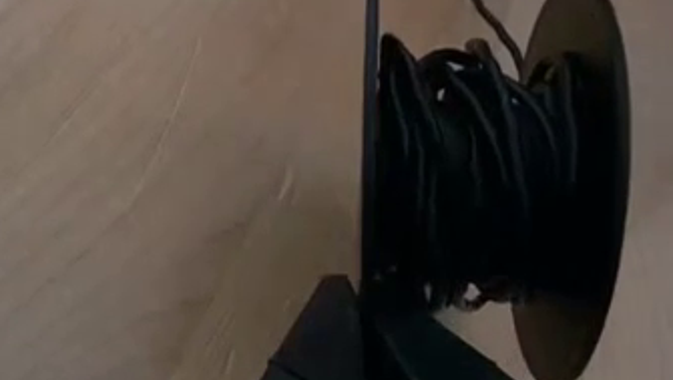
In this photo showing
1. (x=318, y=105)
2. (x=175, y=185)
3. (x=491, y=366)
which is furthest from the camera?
(x=318, y=105)

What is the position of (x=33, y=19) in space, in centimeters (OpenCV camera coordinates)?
(-6.7, -3.7, 14.0)

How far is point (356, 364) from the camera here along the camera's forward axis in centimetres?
7.5

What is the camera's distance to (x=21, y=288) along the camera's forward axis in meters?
0.111

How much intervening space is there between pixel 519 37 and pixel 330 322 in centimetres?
16.4

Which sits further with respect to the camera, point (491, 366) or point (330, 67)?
point (330, 67)

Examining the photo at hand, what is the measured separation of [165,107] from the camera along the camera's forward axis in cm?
14.4

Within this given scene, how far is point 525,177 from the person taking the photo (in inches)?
4.34

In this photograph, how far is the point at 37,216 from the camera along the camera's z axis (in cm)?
11.9

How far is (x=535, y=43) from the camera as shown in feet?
0.441

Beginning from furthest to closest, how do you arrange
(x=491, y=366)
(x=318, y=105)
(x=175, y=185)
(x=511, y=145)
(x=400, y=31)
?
(x=400, y=31)
(x=318, y=105)
(x=175, y=185)
(x=511, y=145)
(x=491, y=366)

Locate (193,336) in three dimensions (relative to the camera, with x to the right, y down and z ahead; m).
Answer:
(-0.027, 0.028, 0.121)

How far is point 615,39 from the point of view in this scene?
10.9 cm

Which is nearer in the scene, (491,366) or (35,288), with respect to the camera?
(491,366)

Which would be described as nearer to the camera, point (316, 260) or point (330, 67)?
point (316, 260)

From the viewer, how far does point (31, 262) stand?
0.374ft

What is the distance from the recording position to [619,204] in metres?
0.103

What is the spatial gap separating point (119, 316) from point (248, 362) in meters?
0.026

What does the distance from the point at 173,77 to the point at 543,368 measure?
10.0cm

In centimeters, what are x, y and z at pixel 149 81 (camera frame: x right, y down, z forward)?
(-4.2, -2.4, 14.5)

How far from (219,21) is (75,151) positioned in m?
0.055

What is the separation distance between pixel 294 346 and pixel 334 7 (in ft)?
0.428
